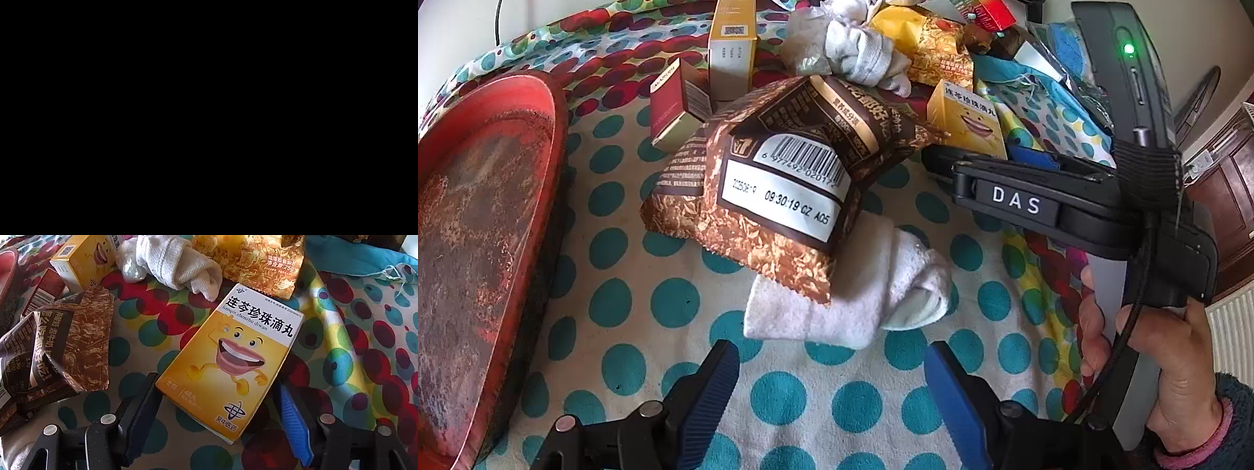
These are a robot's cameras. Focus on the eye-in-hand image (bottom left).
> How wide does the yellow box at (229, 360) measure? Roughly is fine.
5 centimetres
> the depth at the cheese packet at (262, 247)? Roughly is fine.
16 centimetres
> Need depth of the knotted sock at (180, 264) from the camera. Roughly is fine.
15 centimetres
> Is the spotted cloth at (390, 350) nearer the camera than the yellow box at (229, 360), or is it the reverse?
the yellow box
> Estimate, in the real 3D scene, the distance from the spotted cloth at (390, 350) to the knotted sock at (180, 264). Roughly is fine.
19 centimetres
